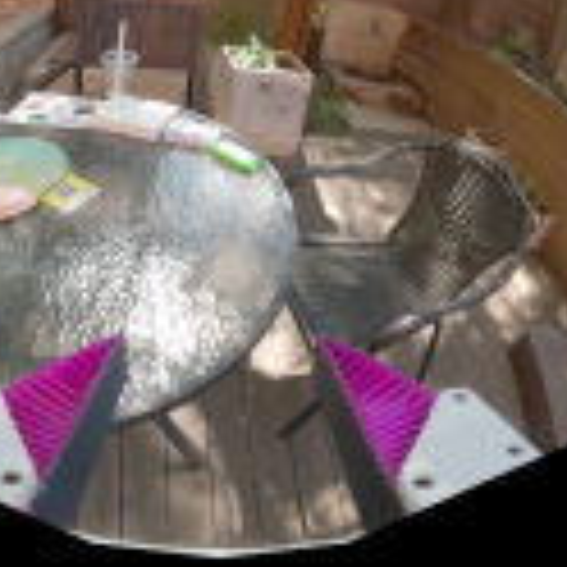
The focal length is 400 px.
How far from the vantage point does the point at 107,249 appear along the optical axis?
50.8cm

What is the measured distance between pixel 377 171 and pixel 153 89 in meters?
1.475

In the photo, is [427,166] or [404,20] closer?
[427,166]

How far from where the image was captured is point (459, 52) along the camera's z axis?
8.480 feet

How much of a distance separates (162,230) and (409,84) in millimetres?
3551

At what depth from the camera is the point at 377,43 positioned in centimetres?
325.4

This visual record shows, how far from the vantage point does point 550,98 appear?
1.864 m

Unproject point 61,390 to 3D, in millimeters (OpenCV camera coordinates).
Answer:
(-66, 37, 108)

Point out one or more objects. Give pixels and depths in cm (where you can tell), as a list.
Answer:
- planter box [258, 89]: 181.8 cm
- green mat [20, 153]: 58.6 cm
- wooden fence [555, 166]: 197.2 cm
- round glass table [98, 272]

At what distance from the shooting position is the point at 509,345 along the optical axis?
159.0 cm

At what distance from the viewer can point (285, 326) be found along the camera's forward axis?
1.407 meters

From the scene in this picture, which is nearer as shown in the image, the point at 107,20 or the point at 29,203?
the point at 29,203

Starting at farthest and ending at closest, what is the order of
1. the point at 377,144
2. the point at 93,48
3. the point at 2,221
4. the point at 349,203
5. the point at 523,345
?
the point at 377,144 → the point at 349,203 → the point at 523,345 → the point at 93,48 → the point at 2,221

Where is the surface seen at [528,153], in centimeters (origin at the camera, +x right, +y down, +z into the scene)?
(165.9, -73.2, 217.5)

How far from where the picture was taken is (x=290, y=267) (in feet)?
1.876

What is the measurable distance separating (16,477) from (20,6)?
3.767 metres

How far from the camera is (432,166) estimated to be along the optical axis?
3.503 ft

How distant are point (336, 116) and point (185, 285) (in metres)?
2.608
